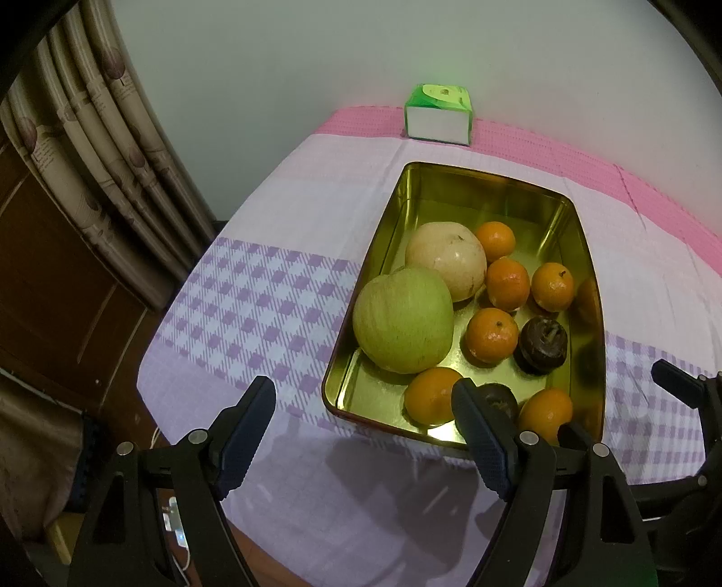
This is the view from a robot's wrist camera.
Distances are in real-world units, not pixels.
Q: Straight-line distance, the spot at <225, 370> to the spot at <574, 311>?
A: 302 mm
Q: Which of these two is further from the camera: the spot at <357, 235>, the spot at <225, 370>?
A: The spot at <357, 235>
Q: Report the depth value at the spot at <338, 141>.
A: 379 mm
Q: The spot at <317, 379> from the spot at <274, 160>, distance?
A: 674 mm
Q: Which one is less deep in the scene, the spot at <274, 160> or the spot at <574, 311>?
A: The spot at <574, 311>
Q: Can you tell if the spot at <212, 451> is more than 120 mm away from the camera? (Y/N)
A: N
